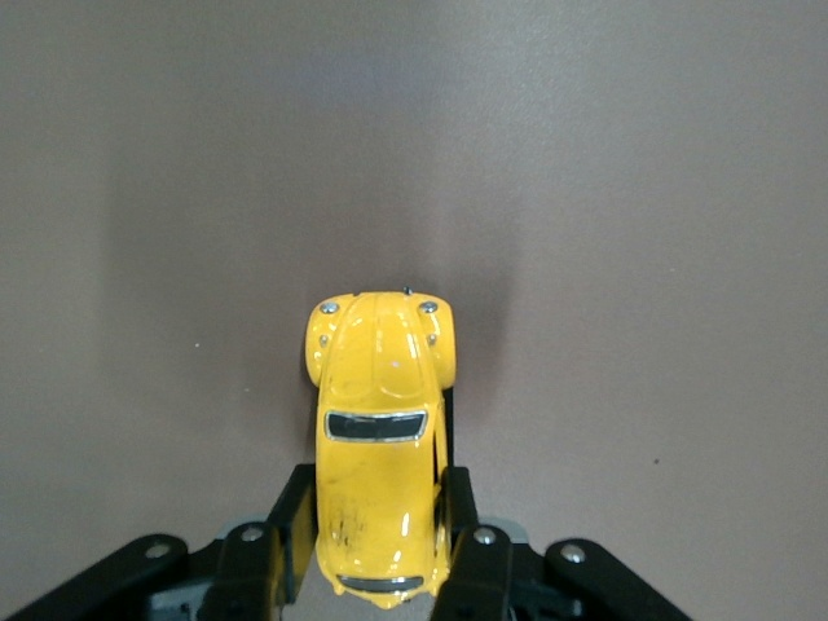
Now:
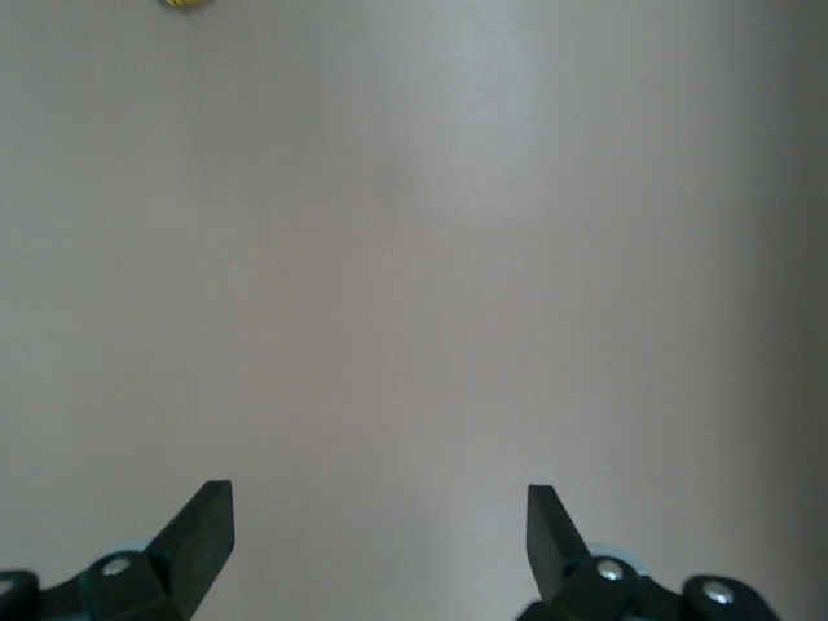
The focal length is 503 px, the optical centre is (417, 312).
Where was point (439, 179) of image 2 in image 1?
out of view
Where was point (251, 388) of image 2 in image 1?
[241, 252]
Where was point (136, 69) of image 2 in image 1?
out of view
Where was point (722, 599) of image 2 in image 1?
on the gripper
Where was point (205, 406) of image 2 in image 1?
[117, 268]
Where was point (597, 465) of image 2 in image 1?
out of view
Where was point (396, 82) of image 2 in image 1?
out of view
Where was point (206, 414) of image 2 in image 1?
[115, 288]
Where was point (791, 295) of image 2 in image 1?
out of view
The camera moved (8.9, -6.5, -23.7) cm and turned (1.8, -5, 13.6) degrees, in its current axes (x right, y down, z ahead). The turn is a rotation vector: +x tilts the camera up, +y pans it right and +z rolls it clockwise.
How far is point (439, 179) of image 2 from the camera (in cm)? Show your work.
In image 1: out of view, so can't triangulate
Depth by eye ≈ 40.1 cm
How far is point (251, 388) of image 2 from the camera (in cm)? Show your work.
In image 1: (241, 252)
Lens distortion: small
Corrected for the turn = (241, 252) rotated by (-1.8, 5, -13.6) degrees = (282, 306)
Shift in y = 306 - 388 = -82 px
Pixels from centre = 306 - 312 = -6 px
Depth = (focal length · move down - pixels from centre · move ahead) / shift = (503 · (-6.5) - (-6) · (-23.7)) / (-82) = (-3269.5 - 142.2) / (-82) = -3411.7 / (-82) = 41.6 cm
